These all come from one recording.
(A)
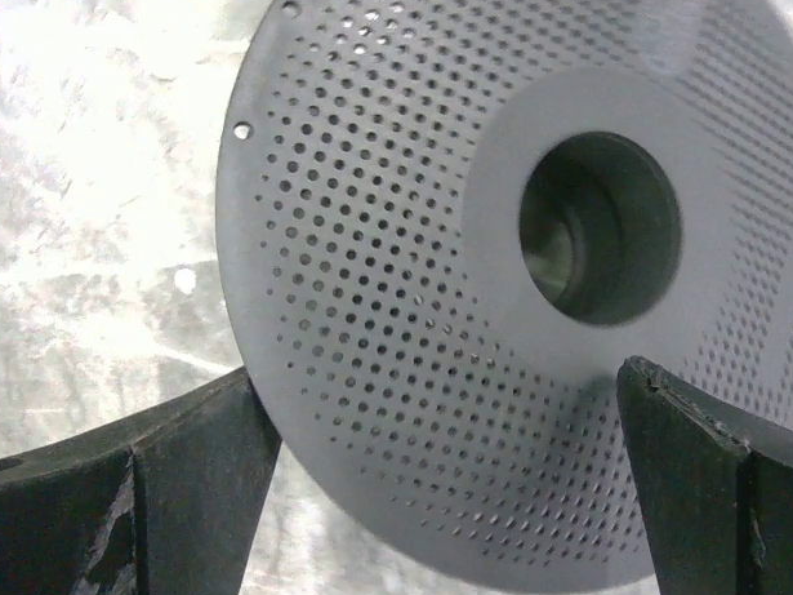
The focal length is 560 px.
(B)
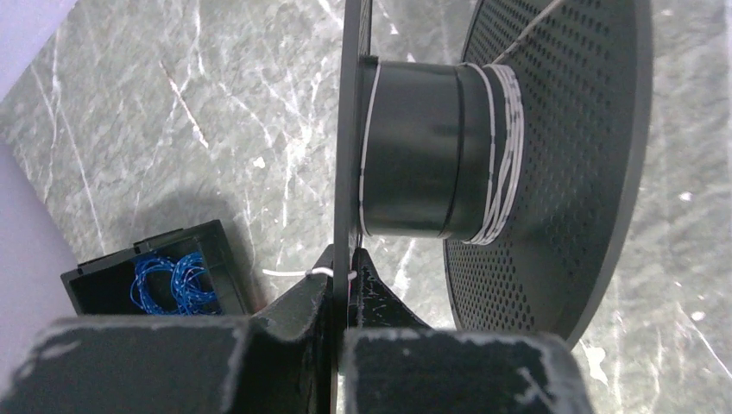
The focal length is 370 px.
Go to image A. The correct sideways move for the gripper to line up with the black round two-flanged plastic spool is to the right.
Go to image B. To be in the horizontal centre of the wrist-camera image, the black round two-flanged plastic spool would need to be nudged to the left.
